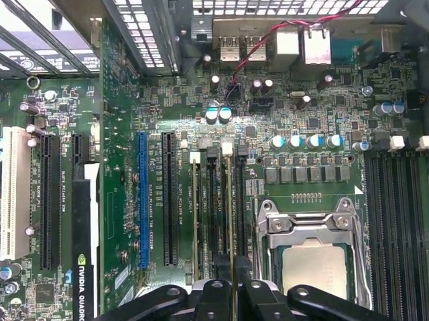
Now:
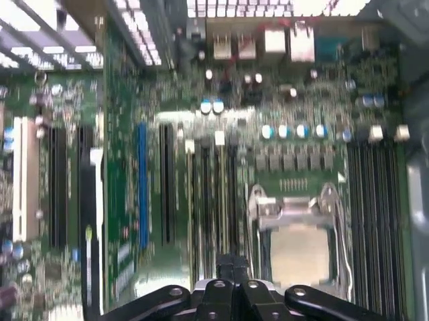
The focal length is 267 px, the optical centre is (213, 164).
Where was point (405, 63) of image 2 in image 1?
[427, 67]
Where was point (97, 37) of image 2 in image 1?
[93, 38]
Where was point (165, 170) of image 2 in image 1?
[168, 182]
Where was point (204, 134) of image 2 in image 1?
[210, 143]
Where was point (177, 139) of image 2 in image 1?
[181, 148]
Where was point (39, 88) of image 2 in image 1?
[31, 94]
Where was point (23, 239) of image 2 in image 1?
[12, 258]
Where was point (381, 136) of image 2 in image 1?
[402, 145]
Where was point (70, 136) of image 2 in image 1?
[65, 144]
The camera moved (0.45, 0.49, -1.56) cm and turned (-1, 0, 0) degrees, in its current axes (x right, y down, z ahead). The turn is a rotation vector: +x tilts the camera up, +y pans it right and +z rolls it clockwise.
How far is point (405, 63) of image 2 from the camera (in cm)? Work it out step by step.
Same point in image 1: (427, 67)
Lens distortion: small
Without the rotation = (427, 67) rotated by (1, 0, 0) degrees = (428, 62)
Shift in x = 428 − 405 = 23 px
Pixels from centre = 428 − 213 = 215 px
Depth = (focal length × move right − pixels from centre × move ahead) / shift = (267 × 0.45 − 215 × (-1.56)) / 23 = (120.15 − (-335.4)) / 23 = 455.55 / 23 = 19.8 cm
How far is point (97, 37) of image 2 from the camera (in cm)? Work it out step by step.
Same point in image 1: (93, 38)
Lens distortion: small
Without the rotation = (93, 38) rotated by (1, 0, 0) degrees = (92, 32)
Shift in x = 92 − 97 = -5 px, too small to triangulate
Depth ≈ 14.0 cm
